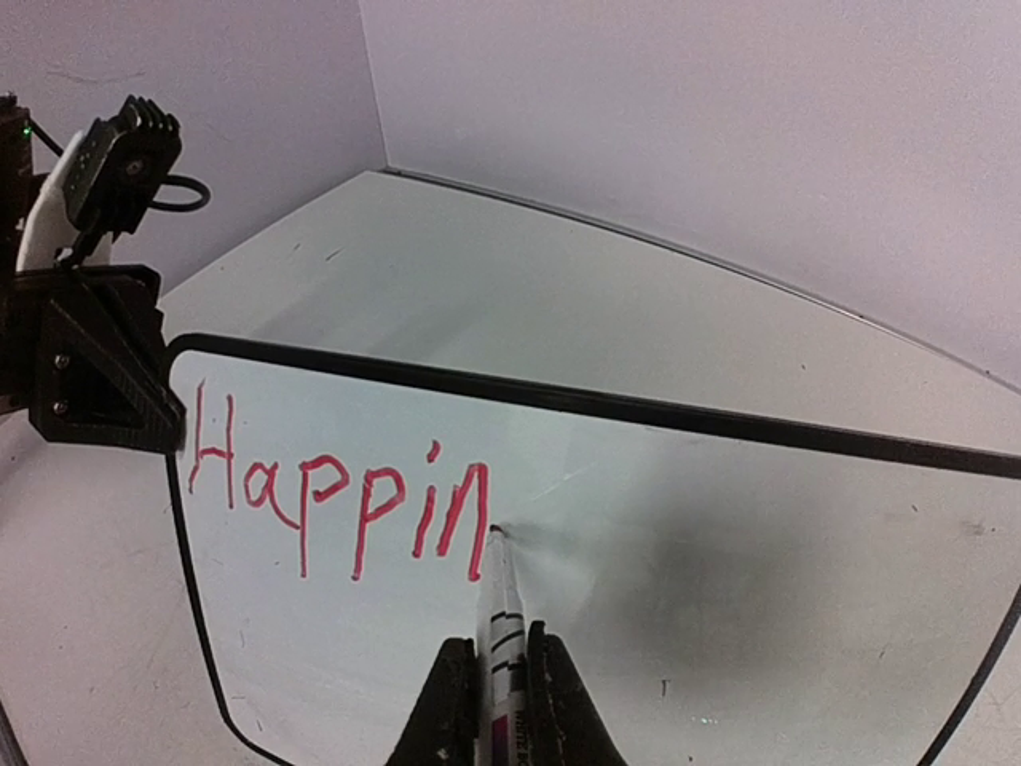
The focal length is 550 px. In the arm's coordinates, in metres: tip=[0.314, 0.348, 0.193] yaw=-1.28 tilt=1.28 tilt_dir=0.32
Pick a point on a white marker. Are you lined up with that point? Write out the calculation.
White marker: at (504, 623)
Going straight down, the gripper lands: below the picture
Error right in the picture ≈ -0.001 m
Error up in the picture ≈ 0.009 m
Picture right, in the arm's axes = (cos(yaw), sin(yaw)) = (cos(-1.28), sin(-1.28)) = (0.287, -0.958)
Picture up, in the arm's axes = (-sin(yaw), cos(yaw)) = (0.958, 0.287)
Move = error right * picture right + error up * picture up = -0.001 * (0.287, -0.958) + 0.009 * (0.958, 0.287) = (0.008, 0.004) m
New position = tip + move = (0.314, 0.348) + (0.008, 0.004) = (0.322, 0.352) m
Length of the move = sqrt(0.008^2 + 0.004^2) = 0.009 m
Lined up (within 0.02 m)? 0.009 < 0.02, so yes
